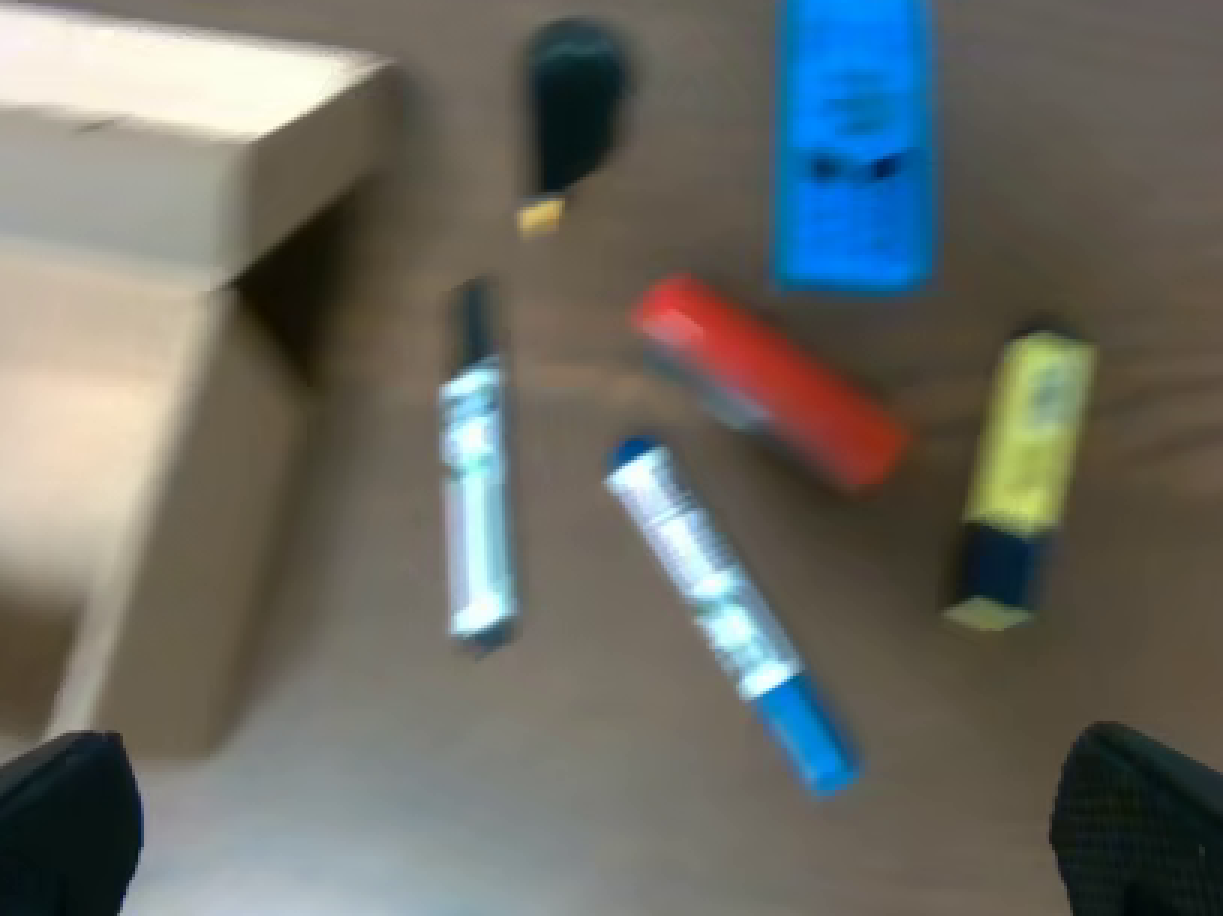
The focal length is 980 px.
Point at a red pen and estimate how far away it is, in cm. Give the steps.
Pixel: (767, 382)
Edges: (640, 297), (890, 474)
Size in the image = √((890 - 640)² + (474 - 297)²) = 306 px
Physical size ≈ 10.7 cm
Depth = focal length · physical size / size in the image = 980 · 10.7 / 306 = 34.3 cm
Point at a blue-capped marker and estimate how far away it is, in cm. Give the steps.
Pixel: (722, 605)
Edges: (623, 443), (842, 788)
Size in the image = √((842 - 623)² + (788 - 443)²) = 409 px
Physical size ≈ 13.9 cm
Depth = focal length · physical size / size in the image = 980 · 13.9 / 409 = 33.3 cm
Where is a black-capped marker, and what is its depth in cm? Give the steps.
Pixel: (479, 494)
Edges: (467, 287), (485, 650)
Size in the image = √((485 - 467)² + (650 - 287)²) = 363 px
Physical size ≈ 14.1 cm
Depth = focal length · physical size / size in the image = 980 · 14.1 / 363 = 38.1 cm
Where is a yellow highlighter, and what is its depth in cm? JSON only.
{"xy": [1014, 479], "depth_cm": 34.8}
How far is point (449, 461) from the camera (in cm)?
36.7
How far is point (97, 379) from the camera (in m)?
0.371
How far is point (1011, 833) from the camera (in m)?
0.329
